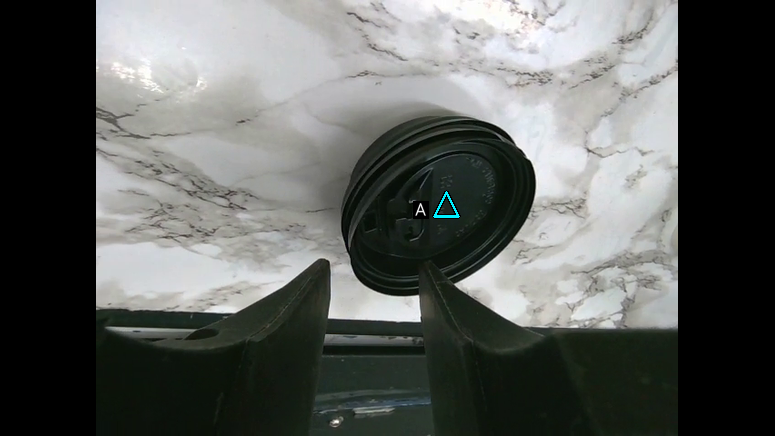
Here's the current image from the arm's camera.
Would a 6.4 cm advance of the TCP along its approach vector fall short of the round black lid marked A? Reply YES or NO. NO
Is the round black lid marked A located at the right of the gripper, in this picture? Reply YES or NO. YES
